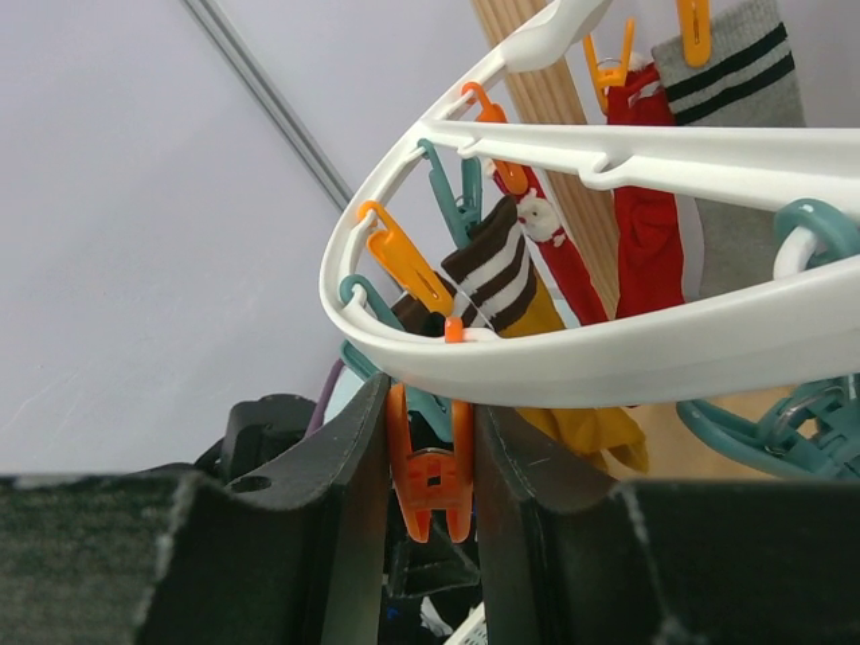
| tool tip to the orange clip @ (430, 488) | 29 mm |
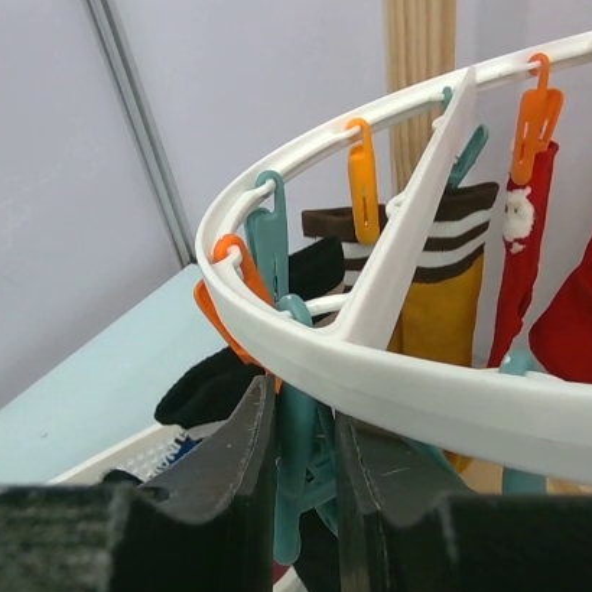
| tool tip to the teal clip @ (301, 409) | 17 mm |
